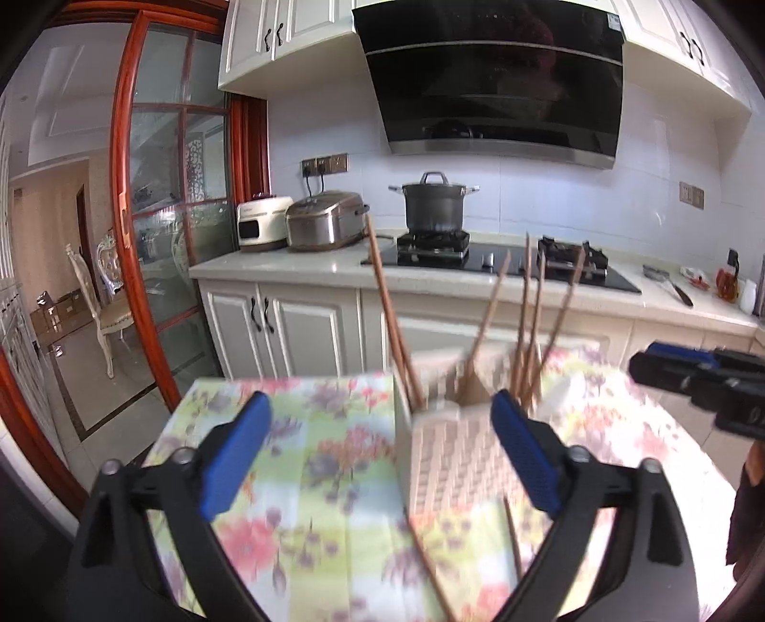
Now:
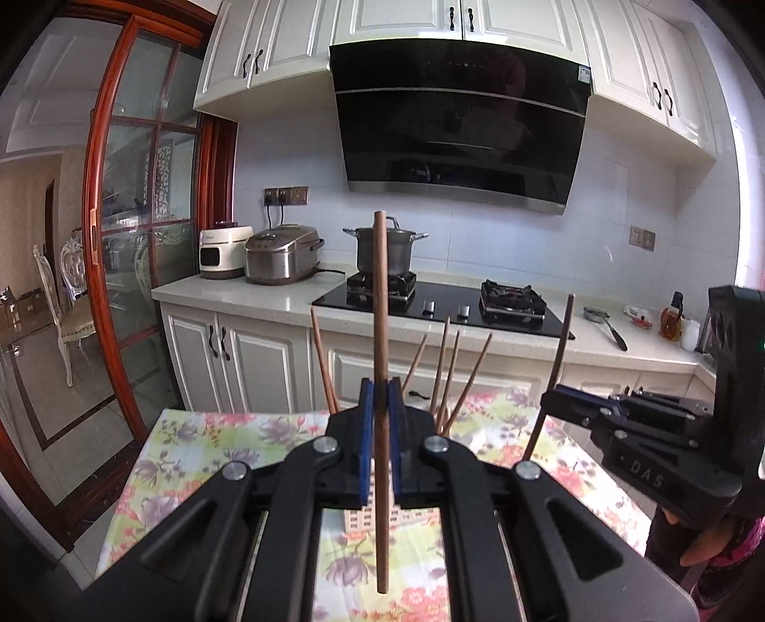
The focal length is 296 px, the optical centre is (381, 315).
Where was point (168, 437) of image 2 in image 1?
[197, 409]
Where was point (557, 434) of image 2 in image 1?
[636, 393]
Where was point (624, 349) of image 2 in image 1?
[690, 306]
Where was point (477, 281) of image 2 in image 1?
[532, 240]
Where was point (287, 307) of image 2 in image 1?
[333, 270]
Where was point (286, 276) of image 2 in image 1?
[330, 241]
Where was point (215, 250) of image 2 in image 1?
[254, 222]
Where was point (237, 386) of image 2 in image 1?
[282, 360]
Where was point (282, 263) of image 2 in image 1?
[326, 227]
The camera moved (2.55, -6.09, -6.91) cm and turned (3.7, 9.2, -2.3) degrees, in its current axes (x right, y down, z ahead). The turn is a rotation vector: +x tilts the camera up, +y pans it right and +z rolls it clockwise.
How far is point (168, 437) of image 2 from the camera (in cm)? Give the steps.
Same point in image 1: (197, 409)
Lens distortion: too large to triangulate
Depth ≈ 40.4 cm
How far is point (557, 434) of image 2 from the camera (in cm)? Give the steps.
Same point in image 1: (636, 393)
Lens distortion: too large to triangulate
Depth ≈ 49.1 cm
